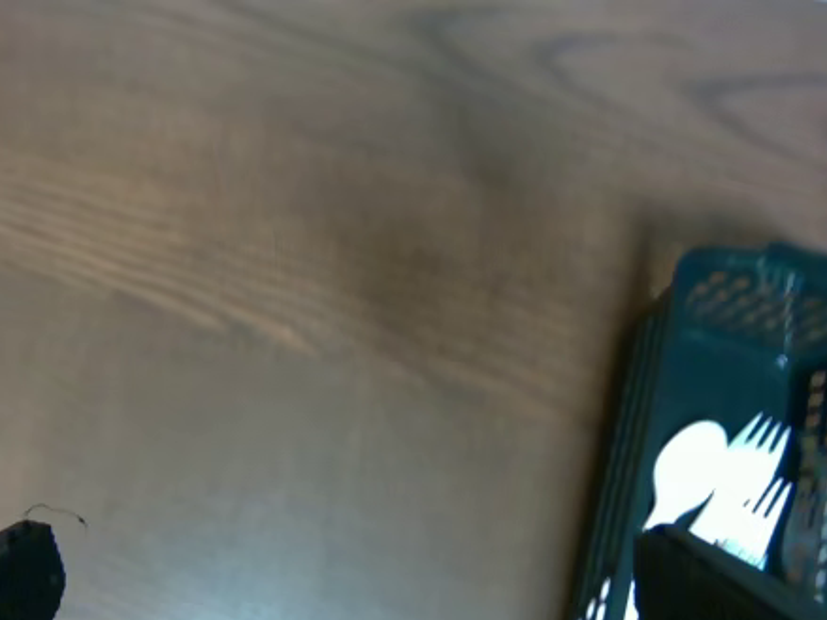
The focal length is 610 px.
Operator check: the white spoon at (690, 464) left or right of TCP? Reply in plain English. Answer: The white spoon at (690, 464)? right.
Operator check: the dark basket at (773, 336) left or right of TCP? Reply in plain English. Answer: The dark basket? right.
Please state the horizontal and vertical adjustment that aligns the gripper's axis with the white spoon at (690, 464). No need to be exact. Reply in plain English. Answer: To line the gripper up with the white spoon at (690, 464) in its own frame, it should move 0.21 m right and 0.15 m down.
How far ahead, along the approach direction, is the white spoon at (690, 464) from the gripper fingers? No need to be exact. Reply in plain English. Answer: About 0.22 m along the axis.
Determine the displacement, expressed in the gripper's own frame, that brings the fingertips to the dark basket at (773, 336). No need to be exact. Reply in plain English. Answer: It's 0.26 m right, 0.08 m down and 0.25 m forward in the gripper's frame.
